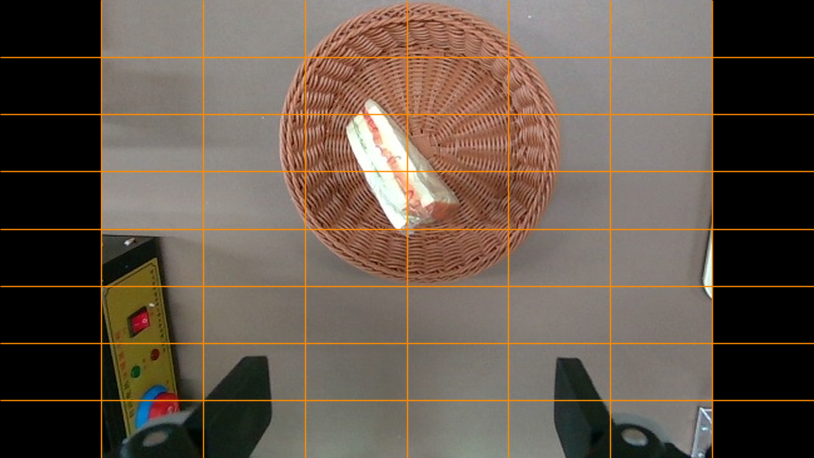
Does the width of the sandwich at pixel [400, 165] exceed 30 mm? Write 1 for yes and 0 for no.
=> 1
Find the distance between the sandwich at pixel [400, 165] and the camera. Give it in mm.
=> The sandwich at pixel [400, 165] lies at roughly 463 mm from the camera.
